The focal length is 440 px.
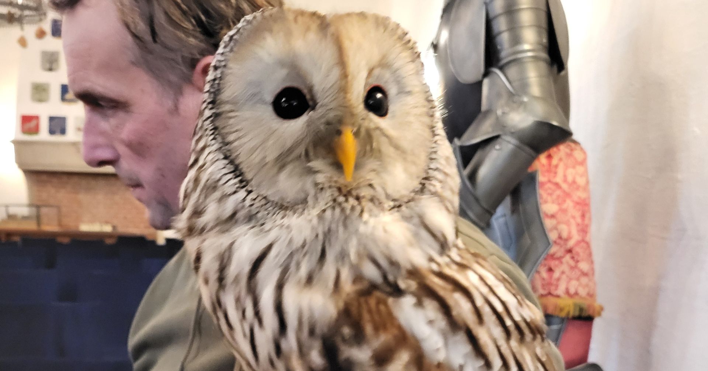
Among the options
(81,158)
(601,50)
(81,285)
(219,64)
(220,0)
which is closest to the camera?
(219,64)

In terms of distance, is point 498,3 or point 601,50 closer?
point 498,3

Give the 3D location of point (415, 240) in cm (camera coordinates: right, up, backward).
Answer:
(5, -4, -36)

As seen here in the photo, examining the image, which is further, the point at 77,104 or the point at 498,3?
the point at 77,104

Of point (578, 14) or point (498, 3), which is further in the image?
point (578, 14)

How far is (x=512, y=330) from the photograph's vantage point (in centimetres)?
36

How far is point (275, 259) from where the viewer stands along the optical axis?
35 centimetres

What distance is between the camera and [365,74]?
33 centimetres

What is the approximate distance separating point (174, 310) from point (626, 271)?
0.93m

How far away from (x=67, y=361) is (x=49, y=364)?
0.06 meters

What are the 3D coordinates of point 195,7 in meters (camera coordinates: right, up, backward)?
(-0.21, 0.24, -0.59)

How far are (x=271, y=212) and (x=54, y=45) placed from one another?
2628 millimetres

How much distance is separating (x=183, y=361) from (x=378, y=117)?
44 centimetres

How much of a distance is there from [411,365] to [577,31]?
3.98 feet

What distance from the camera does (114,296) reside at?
1.55 m

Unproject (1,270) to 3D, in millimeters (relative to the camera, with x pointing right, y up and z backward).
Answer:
(-1219, -295, -1531)

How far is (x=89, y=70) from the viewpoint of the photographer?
600 millimetres

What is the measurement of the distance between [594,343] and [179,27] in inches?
44.9

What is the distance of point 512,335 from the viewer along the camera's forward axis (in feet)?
1.20

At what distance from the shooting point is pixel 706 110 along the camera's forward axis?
75cm

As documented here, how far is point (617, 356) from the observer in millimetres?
1004

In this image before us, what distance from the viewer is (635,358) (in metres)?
0.93

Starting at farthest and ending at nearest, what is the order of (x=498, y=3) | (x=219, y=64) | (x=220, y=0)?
(x=498, y=3)
(x=220, y=0)
(x=219, y=64)
